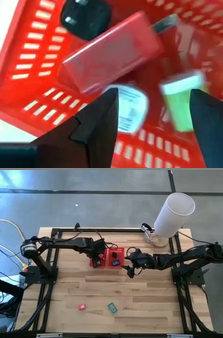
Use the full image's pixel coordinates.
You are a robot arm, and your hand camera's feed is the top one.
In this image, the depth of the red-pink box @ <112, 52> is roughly 4.8 inches.
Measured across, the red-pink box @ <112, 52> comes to 1.0 inches.
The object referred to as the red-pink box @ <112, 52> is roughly 2.2 inches long.
